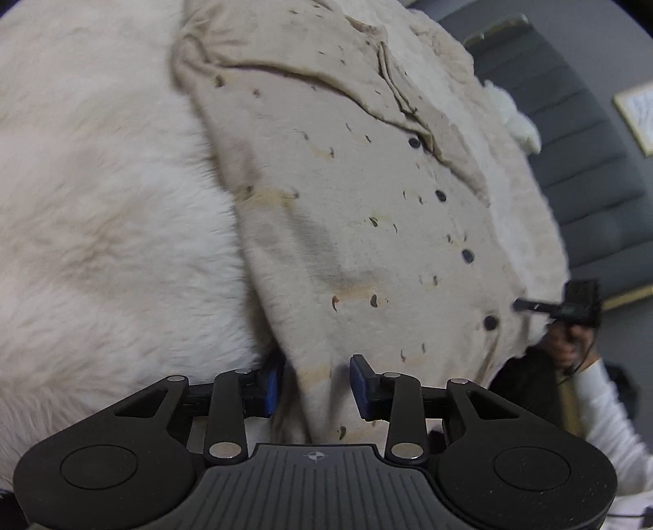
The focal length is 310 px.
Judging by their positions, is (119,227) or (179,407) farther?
(119,227)

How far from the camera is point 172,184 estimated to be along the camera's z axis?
127mm

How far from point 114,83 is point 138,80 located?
15 millimetres

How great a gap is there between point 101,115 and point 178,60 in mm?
66

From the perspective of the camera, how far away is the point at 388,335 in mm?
176

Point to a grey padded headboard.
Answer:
[591,183]

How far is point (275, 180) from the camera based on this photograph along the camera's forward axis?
0.510 ft

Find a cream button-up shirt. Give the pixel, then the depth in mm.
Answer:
[347, 212], 186 mm

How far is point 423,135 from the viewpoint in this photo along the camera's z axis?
0.317 meters

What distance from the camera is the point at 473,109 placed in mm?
953

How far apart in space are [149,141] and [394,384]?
0.497 feet

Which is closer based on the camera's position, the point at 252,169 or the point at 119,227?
the point at 119,227

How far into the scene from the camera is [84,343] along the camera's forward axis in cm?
8.7

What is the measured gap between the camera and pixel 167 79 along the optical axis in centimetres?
13.6

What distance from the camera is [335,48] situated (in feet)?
0.782

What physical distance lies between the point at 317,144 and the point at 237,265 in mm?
104

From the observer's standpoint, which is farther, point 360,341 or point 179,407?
point 360,341

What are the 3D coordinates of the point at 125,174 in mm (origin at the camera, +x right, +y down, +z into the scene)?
(-83, -51, 113)

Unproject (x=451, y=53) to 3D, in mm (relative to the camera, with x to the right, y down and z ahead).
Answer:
(603, -1030, 951)
